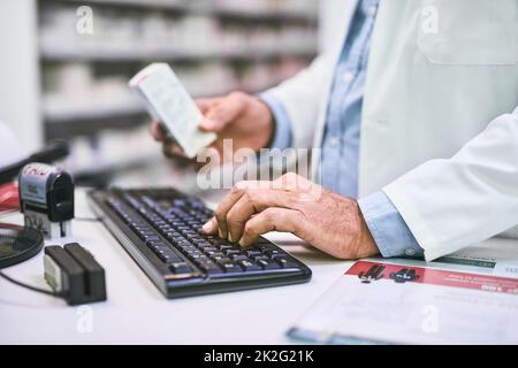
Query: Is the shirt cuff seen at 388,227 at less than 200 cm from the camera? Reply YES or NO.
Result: YES
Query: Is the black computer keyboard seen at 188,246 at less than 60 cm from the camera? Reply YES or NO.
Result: NO
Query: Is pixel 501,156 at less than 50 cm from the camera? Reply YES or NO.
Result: NO
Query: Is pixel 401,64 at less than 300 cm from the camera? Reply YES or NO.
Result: YES
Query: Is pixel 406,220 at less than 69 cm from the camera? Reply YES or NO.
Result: NO
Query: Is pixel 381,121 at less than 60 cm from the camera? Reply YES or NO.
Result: NO
